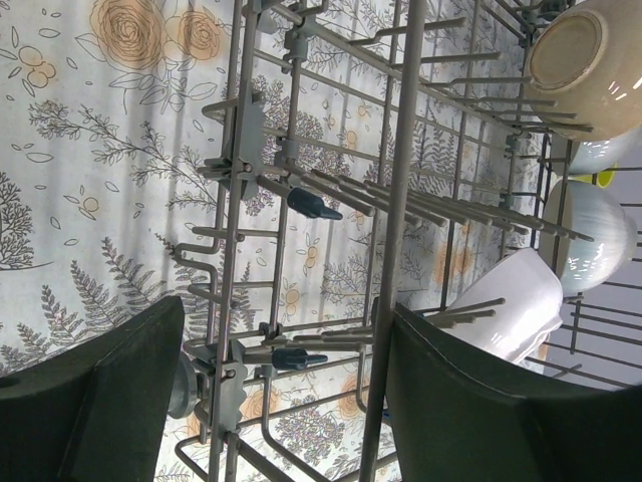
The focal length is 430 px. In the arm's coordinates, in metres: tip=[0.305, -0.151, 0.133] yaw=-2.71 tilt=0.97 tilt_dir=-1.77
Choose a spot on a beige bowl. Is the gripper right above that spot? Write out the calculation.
Beige bowl: at (601, 69)
Spot straight below the gripper: (138, 255)
Gap right in the picture: about 0.315 m
Gap up in the picture: about 0.128 m
Picture right, in the arm's axes = (cos(yaw), sin(yaw)) = (cos(-2.71), sin(-2.71)) = (-0.908, -0.418)
Picture up, in the arm's axes = (-sin(yaw), cos(yaw)) = (0.418, -0.908)
Move = gap right * picture right + gap up * picture up = 0.315 * (-0.908, -0.418) + 0.128 * (0.418, -0.908) = (-0.233, -0.248) m
Goal = tip + move = (0.305, -0.151) + (-0.233, -0.248) = (0.072, -0.399) m
Distance to move = sqrt((-0.233)^2 + (-0.248)^2) = 0.340 m
Lined up (within 0.02 m)? 0.340 >= 0.02, so no
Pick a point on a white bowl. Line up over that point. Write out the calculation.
White bowl: at (595, 155)
Spot straight below the gripper: (138, 255)
Gap right in the picture: about 0.409 m
Gap up in the picture: about 0.068 m
Picture right, in the arm's axes = (cos(yaw), sin(yaw)) = (cos(-2.71), sin(-2.71)) = (-0.908, -0.418)
Picture up, in the arm's axes = (-sin(yaw), cos(yaw)) = (0.418, -0.908)
Move = gap right * picture right + gap up * picture up = 0.409 * (-0.908, -0.418) + 0.068 * (0.418, -0.908) = (-0.343, -0.233) m
Goal = tip + move = (0.305, -0.151) + (-0.343, -0.233) = (-0.038, -0.384) m
Distance to move = sqrt((-0.343)^2 + (-0.233)^2) = 0.415 m
Already lined up (within 0.02 m)? 0.415 >= 0.02, so no
